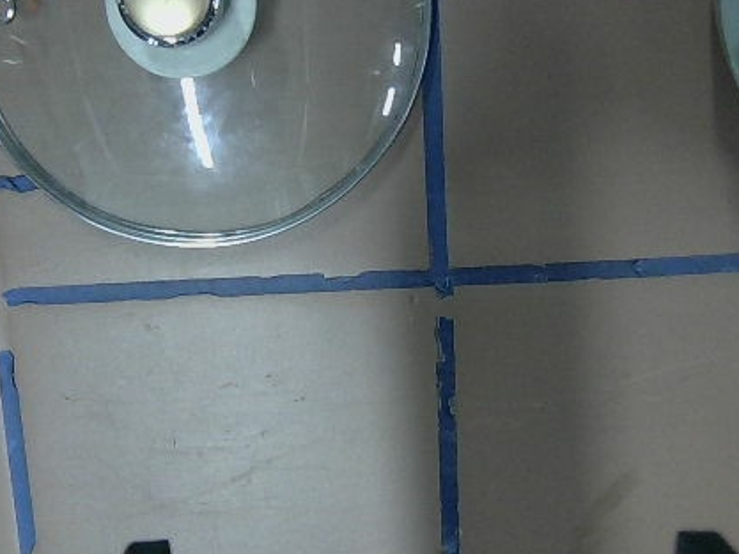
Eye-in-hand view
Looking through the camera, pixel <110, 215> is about 17.2 inches away.
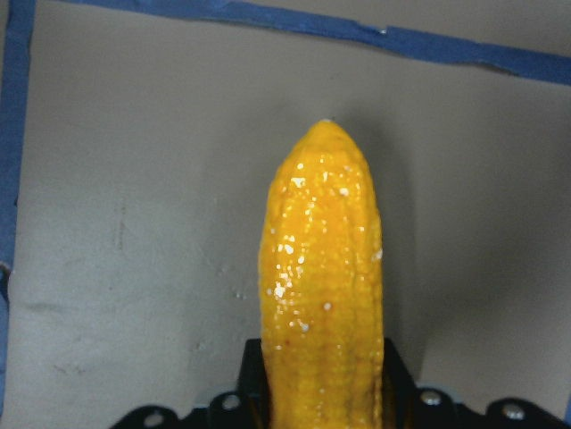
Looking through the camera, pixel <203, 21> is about 5.8 inches away.
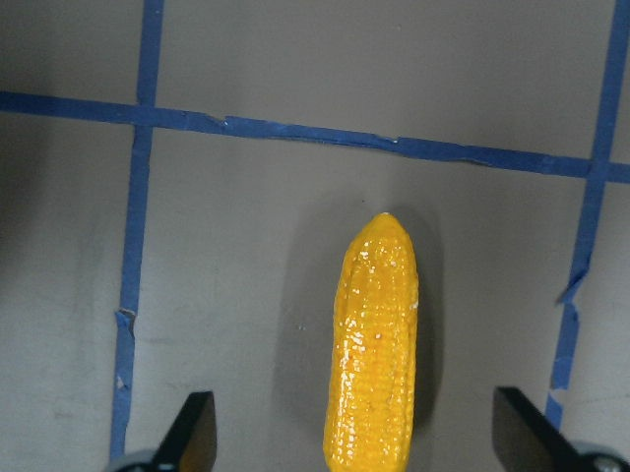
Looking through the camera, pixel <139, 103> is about 9.1 inches away.
